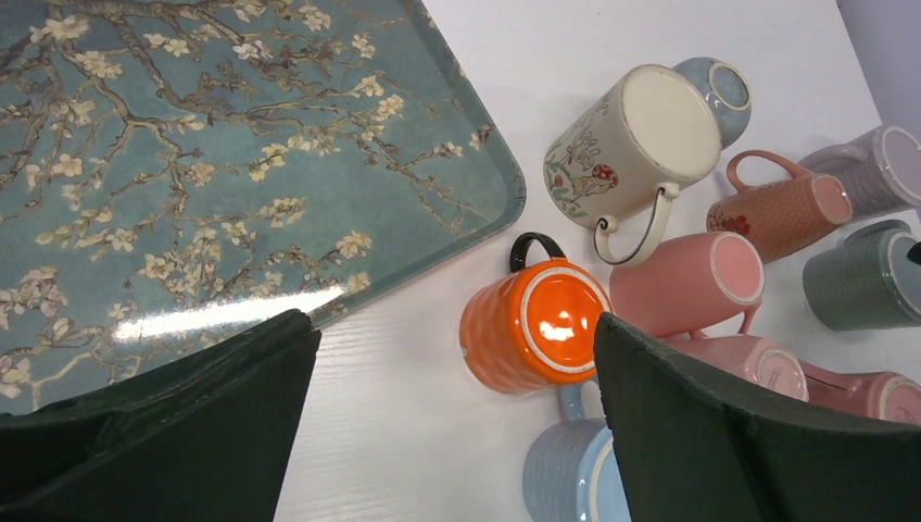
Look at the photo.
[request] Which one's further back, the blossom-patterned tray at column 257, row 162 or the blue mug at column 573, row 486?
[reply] The blossom-patterned tray
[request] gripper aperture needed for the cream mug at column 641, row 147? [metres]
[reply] 0.098 metres
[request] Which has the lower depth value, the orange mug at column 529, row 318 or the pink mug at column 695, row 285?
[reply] The orange mug
